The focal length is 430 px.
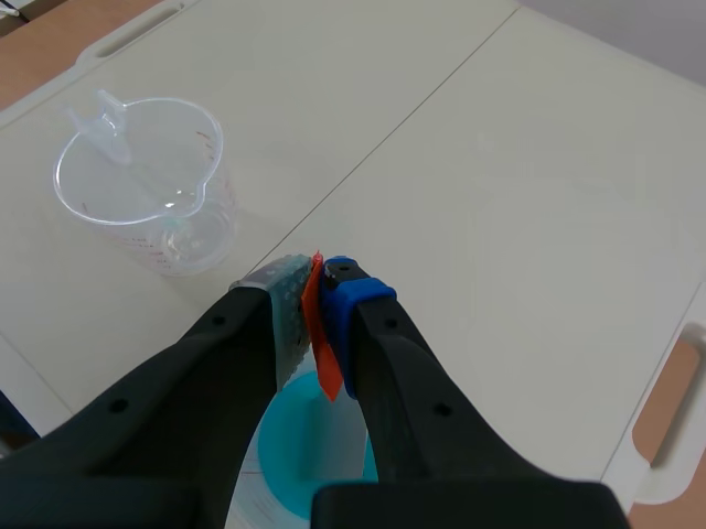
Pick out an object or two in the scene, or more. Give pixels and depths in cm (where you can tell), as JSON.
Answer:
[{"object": "blue solution", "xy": [307, 454], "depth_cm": 24.4}, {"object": "clear beaker", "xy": [149, 182]}]

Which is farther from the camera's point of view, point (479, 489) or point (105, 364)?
point (105, 364)

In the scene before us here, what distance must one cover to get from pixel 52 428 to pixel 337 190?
24.3cm

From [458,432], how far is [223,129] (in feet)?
1.16

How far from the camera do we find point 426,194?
13.19 inches

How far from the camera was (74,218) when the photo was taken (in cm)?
32.3

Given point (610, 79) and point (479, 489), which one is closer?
point (479, 489)

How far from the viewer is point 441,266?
0.31m

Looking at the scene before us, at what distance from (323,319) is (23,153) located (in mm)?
360

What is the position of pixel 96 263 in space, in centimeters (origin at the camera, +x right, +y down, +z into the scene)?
(-18.9, 0.1, 30.7)

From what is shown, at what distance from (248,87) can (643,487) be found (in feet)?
1.36

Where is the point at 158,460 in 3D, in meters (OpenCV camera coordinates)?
(-0.030, 0.029, 0.063)

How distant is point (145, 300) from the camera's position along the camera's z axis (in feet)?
0.97

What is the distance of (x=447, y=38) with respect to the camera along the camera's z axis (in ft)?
1.35

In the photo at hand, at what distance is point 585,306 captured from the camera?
29.8cm

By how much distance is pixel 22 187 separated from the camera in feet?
1.09

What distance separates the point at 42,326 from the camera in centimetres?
28.7

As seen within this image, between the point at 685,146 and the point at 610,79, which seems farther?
the point at 610,79
